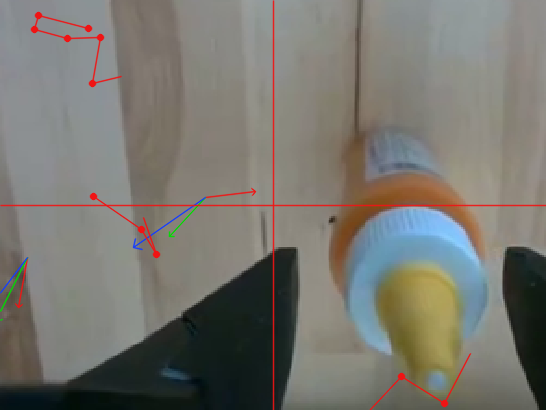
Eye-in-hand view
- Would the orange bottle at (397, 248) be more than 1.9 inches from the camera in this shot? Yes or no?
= yes
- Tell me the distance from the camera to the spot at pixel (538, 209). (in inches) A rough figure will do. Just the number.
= 7
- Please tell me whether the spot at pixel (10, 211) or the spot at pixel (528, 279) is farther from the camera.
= spot at pixel (10, 211)
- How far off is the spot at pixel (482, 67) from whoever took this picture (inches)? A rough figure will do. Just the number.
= 7
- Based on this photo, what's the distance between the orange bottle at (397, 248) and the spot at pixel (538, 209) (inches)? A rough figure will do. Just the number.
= 4
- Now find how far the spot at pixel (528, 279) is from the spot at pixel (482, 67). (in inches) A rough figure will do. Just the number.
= 4
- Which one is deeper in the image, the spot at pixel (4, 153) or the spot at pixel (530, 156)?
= spot at pixel (4, 153)
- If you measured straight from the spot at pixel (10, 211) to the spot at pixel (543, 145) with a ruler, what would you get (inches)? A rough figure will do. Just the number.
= 8
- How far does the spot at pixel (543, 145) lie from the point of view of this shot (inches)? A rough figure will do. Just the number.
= 7
